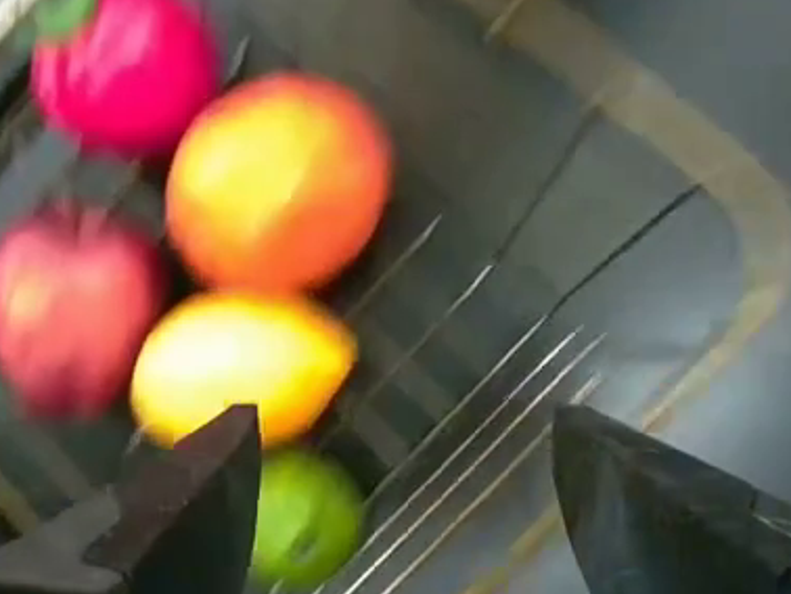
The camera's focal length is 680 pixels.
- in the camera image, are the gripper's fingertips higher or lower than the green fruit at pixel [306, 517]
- The gripper's fingertips are higher in the camera image.
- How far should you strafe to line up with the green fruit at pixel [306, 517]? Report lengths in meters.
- Best guess: 0.024 meters left.
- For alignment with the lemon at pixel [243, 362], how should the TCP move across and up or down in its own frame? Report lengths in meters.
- You'd move 0.046 meters left and 0.039 meters down.
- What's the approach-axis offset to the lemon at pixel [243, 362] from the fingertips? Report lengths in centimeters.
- 11.4 centimeters.
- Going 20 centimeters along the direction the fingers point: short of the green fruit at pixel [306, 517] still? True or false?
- false
